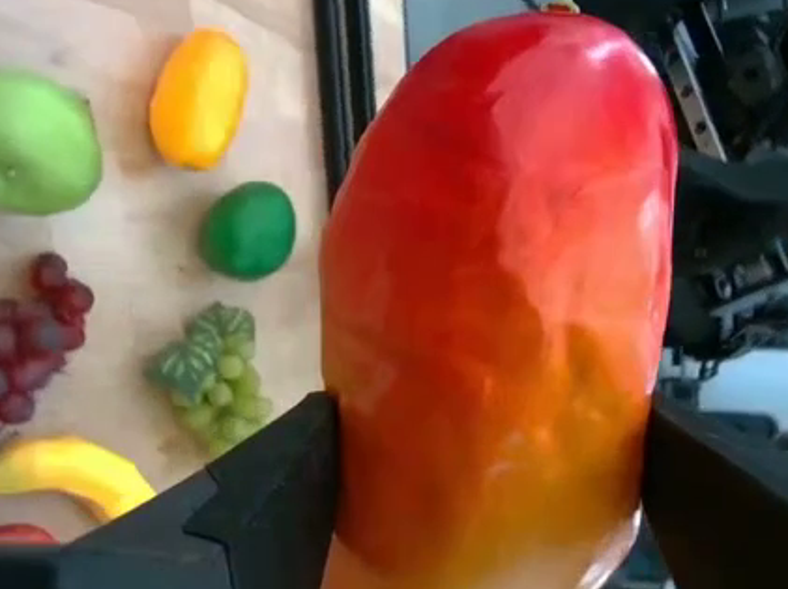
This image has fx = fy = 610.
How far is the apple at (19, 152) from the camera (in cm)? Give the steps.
Physical size: about 7.0 cm
Edge pixels: (19, 70), (19, 212)
Apparent size = 212 - 70 = 142 px
Distance = focal length * physical size / apparent size = 610 * 7.0 / 142 = 30.1 cm
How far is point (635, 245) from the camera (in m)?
0.09
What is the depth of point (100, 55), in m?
0.39
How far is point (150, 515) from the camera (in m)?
0.06
